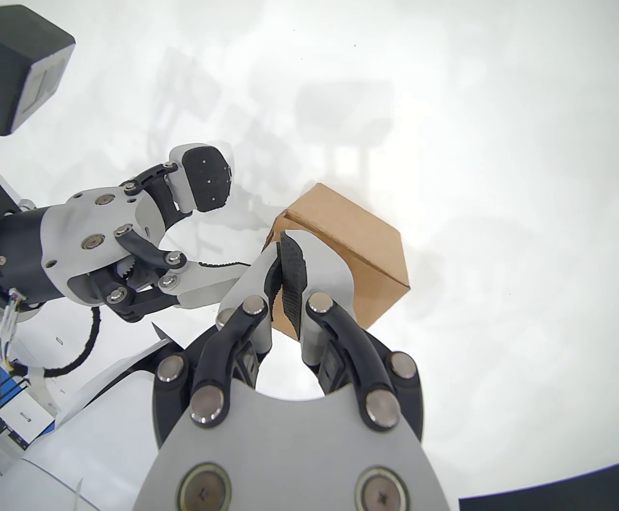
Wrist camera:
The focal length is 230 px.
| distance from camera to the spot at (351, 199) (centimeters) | 19.3 |
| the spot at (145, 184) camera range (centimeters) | 15.9 |
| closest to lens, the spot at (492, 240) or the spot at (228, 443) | spot at (228, 443) |
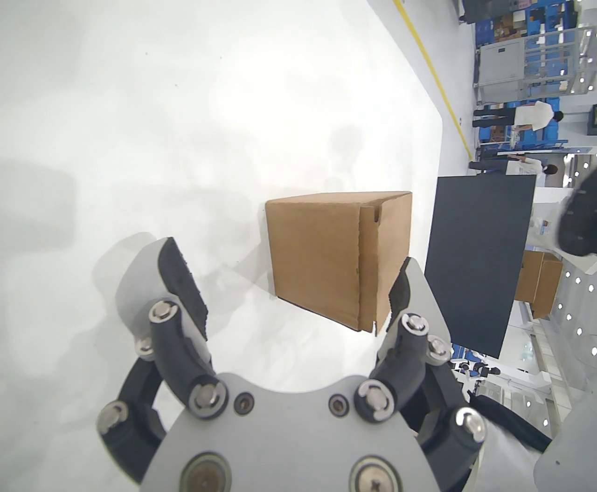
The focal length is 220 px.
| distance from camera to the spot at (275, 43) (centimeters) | 16.1 |
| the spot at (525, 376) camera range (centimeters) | 426.3 |
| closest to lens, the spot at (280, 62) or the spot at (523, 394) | spot at (280, 62) |
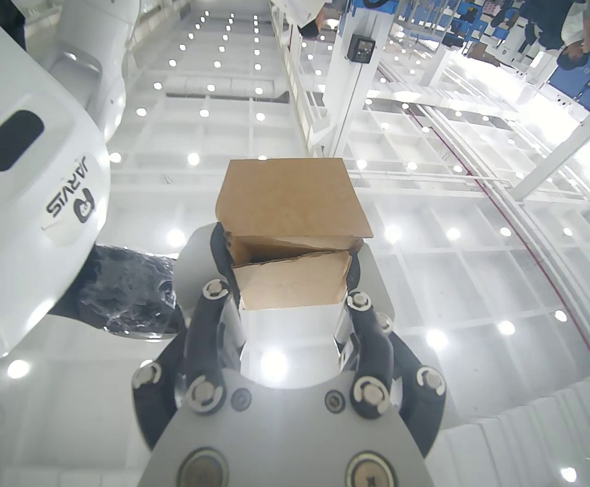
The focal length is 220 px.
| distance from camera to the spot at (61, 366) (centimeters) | 516.4 |
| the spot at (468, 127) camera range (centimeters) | 684.3 |
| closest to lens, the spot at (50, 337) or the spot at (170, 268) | spot at (170, 268) |
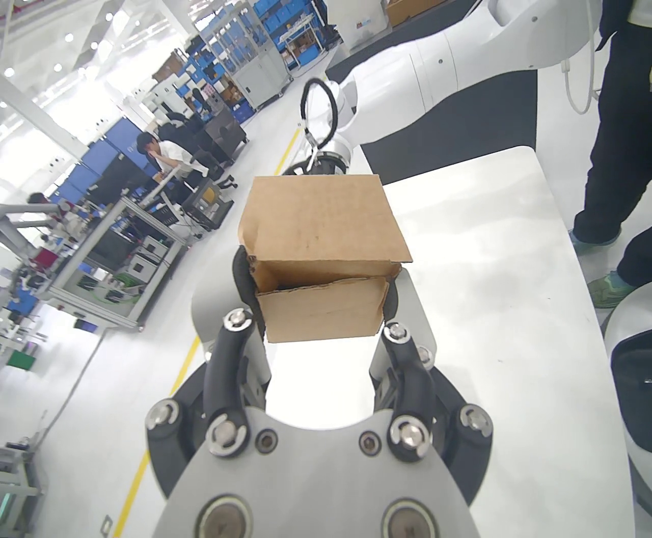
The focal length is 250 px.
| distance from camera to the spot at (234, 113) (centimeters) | 590.9 |
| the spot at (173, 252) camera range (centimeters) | 299.7 |
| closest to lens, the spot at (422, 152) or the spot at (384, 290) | spot at (384, 290) |
